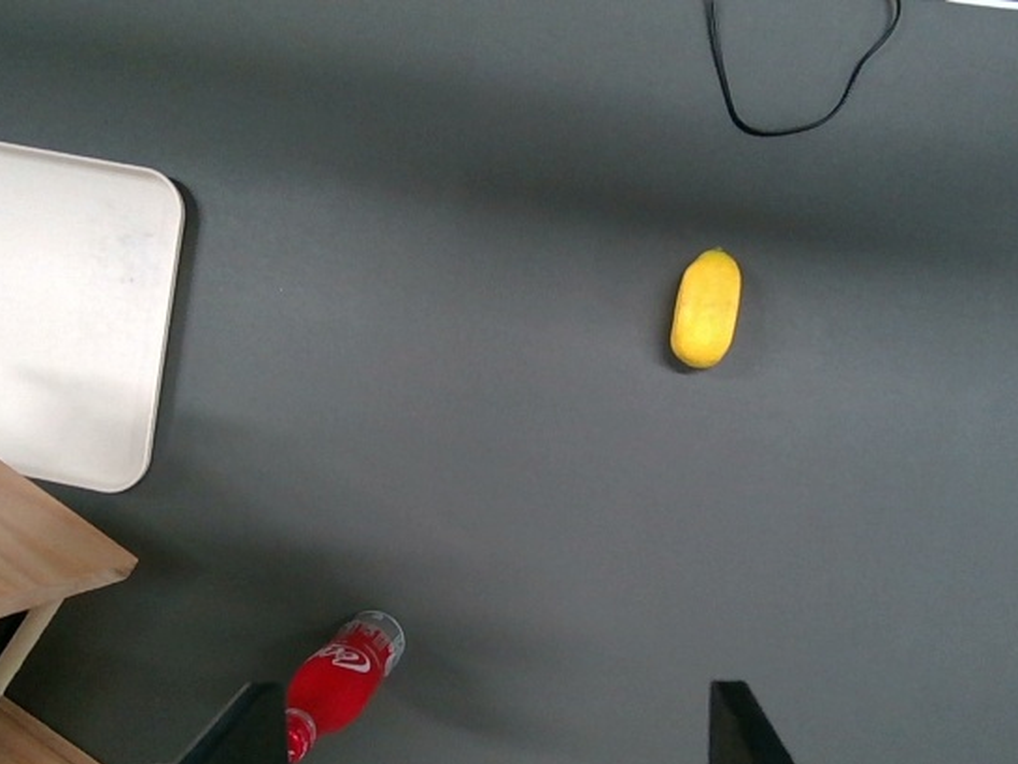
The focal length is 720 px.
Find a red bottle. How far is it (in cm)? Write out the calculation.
Location: (337, 680)
Edge pixels: (312, 657), (360, 710)
Size in the image = √((360 − 312)² + (710 − 657)²) = 72 px
Physical size ≈ 4.9 cm
Distance from the camera = focal length × physical size ÷ size in the image = 720 × 4.9 ÷ 72 = 49.0 cm
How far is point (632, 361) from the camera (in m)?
0.579
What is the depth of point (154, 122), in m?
0.585
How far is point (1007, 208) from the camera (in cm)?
55.6
